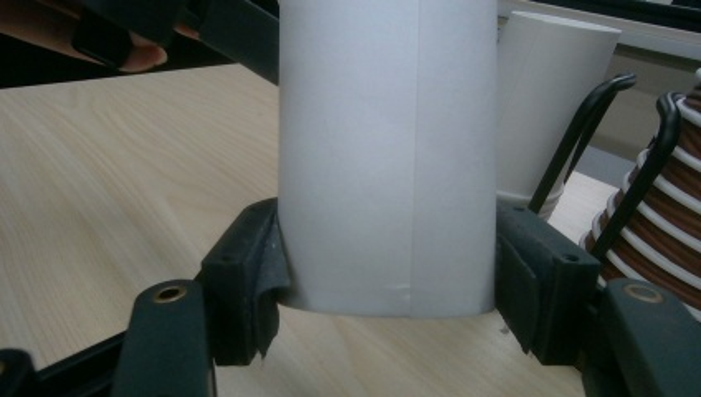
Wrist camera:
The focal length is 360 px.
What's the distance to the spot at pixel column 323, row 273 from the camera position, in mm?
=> In camera coordinates, the spot at pixel column 323, row 273 has a depth of 74 millimeters.
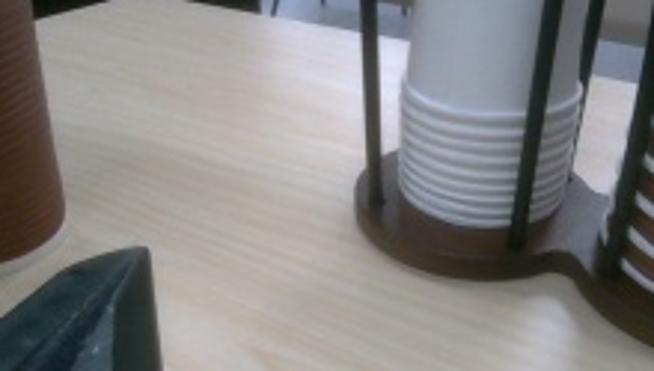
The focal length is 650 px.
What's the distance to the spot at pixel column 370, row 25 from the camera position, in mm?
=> In camera coordinates, the spot at pixel column 370, row 25 has a depth of 245 millimeters.
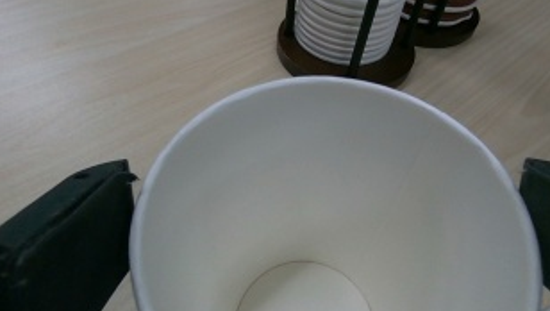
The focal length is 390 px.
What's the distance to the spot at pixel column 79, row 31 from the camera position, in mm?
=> In camera coordinates, the spot at pixel column 79, row 31 has a depth of 298 millimeters.
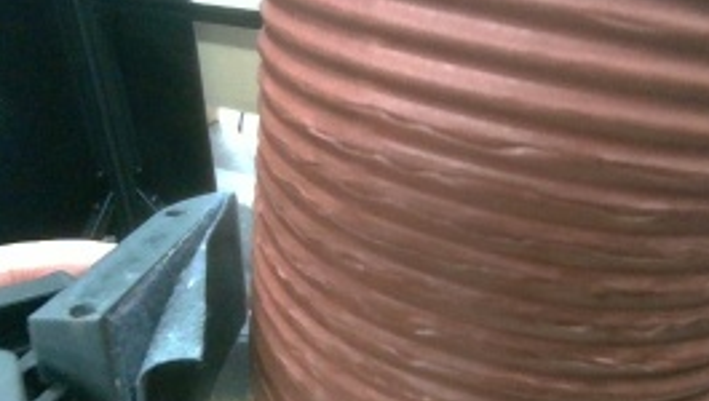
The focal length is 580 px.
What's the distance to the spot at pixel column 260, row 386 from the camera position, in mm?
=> In camera coordinates, the spot at pixel column 260, row 386 has a depth of 77 millimeters.
